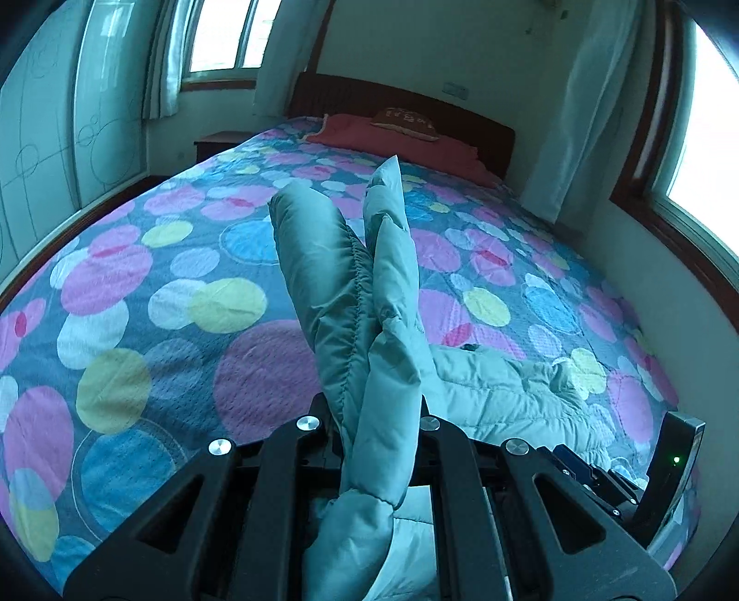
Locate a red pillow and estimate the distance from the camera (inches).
(396, 138), 50.1 in
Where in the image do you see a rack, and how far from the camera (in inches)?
The camera can't see the rack from here.
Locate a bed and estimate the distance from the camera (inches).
(138, 301), 11.3 in
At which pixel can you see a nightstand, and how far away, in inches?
(216, 140), 53.8 in
